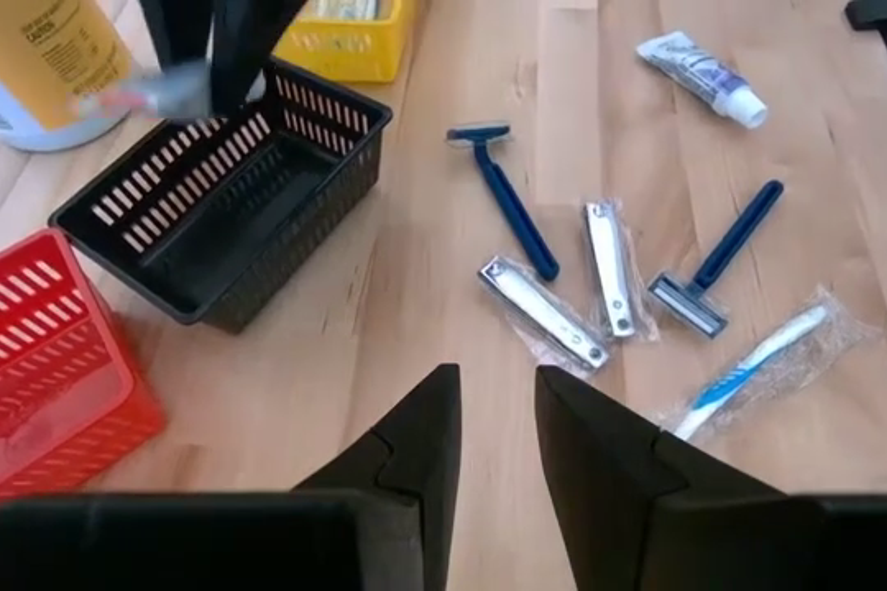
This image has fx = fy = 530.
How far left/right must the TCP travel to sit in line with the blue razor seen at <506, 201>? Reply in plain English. Approximately 22 millimeters right.
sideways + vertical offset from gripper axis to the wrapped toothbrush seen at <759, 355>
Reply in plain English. The alignment correction needed for the wrapped toothbrush seen at <759, 355> in the gripper frame is 141 millimeters right and 59 millimeters down.
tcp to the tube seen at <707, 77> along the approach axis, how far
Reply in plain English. 269 millimeters ahead.
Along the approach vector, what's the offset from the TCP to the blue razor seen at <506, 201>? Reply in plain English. 218 millimeters along the approach axis.
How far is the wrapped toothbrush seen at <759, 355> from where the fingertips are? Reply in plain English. The wrapped toothbrush seen at <759, 355> is 206 millimeters away.
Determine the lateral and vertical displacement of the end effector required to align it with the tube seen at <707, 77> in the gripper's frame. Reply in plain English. Aligning the claw with the tube seen at <707, 77> in the tool frame takes 152 millimeters right and 74 millimeters up.
